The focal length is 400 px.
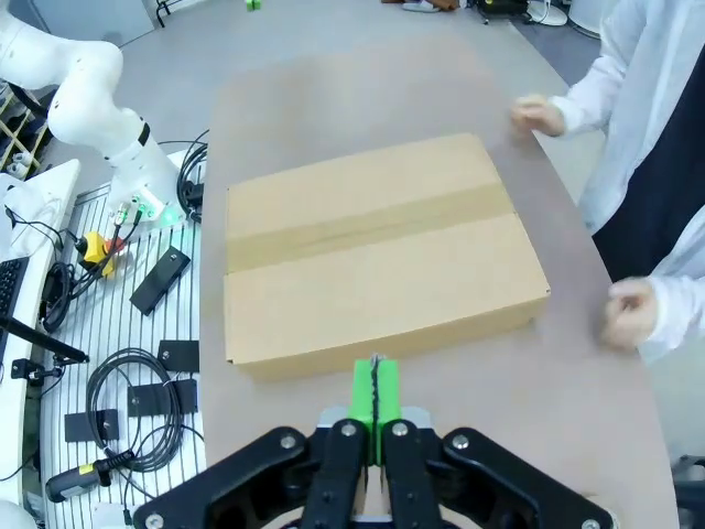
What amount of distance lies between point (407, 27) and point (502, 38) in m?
0.57

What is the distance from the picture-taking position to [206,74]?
7.204 feet

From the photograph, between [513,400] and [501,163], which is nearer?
[513,400]

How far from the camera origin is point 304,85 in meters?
0.74

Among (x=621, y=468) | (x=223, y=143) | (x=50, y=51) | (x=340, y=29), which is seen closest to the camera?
(x=621, y=468)

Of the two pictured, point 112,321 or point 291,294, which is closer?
point 291,294

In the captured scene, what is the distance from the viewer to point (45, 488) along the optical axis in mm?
578

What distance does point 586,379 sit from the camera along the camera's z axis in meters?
0.41

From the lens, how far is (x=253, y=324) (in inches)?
16.81

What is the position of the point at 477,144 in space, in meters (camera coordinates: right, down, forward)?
(0.172, -0.166, 0.468)

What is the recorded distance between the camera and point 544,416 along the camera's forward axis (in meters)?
0.41

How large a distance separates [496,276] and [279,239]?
248 millimetres

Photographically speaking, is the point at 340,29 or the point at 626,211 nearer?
the point at 626,211

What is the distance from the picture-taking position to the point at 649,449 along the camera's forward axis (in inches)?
13.68

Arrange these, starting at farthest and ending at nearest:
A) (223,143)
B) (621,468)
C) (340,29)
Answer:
(340,29) > (223,143) > (621,468)

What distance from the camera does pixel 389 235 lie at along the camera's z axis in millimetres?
439

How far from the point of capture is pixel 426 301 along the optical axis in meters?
0.40

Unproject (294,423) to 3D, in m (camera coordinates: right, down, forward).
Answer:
(-0.058, 0.183, 0.475)

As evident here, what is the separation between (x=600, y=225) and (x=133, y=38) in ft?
12.23

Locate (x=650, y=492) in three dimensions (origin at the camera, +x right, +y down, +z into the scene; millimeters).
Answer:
(374, 261, 324)

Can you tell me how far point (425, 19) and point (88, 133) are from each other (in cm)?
220.9

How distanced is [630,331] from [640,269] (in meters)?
0.17

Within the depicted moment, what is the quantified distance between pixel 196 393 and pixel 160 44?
3.09 m
